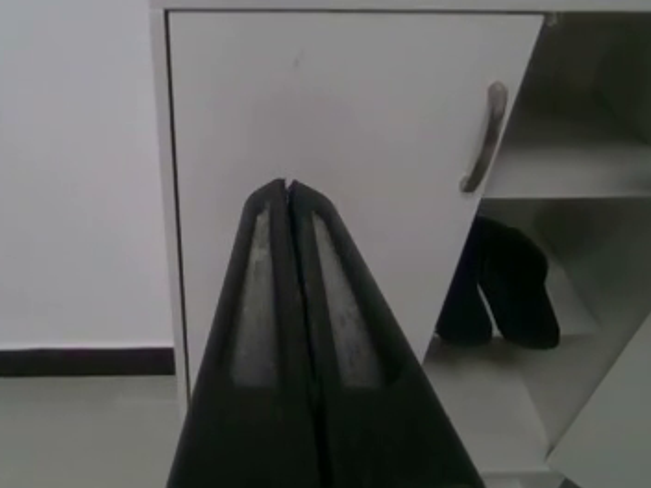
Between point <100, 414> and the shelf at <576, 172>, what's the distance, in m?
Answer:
0.835
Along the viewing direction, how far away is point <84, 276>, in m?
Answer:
0.915
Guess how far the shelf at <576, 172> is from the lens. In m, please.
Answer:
0.662
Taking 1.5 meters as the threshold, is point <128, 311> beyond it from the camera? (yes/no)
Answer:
no
